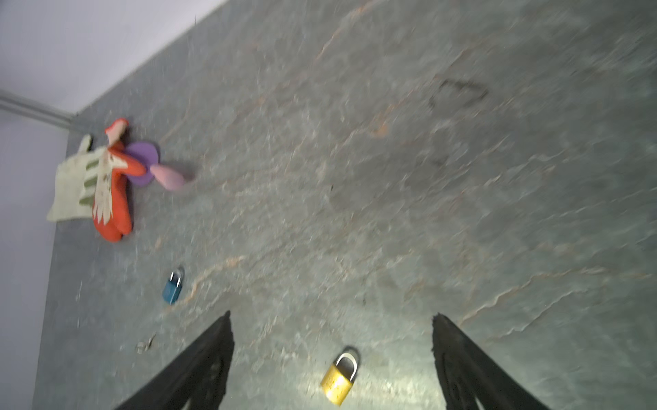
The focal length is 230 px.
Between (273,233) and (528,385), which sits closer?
(528,385)

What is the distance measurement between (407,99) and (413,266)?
0.15 metres

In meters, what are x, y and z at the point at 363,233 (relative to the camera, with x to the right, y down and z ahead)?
(0.032, 0.034, 0.234)

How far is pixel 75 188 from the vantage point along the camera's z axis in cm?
51.4

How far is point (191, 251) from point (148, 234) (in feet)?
0.39

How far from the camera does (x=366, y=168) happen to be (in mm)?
243

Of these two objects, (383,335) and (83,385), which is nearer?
(383,335)

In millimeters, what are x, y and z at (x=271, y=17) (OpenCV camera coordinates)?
(-89, -249, 340)

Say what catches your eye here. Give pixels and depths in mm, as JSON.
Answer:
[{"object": "blue padlock", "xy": [173, 287], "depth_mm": 329}, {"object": "gold padlock", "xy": [339, 378], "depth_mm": 212}, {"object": "small silver key", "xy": [145, 344], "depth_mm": 350}]

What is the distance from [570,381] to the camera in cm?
15.8

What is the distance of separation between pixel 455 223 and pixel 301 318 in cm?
17.9

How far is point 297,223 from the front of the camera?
0.27m

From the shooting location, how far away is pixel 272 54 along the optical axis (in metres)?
0.33

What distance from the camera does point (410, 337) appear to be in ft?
0.67

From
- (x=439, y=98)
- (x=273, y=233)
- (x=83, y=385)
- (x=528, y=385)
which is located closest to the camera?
(x=528, y=385)

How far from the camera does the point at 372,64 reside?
0.848ft

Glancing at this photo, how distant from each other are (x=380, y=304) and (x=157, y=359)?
346 mm

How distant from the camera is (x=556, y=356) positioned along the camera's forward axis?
0.534ft
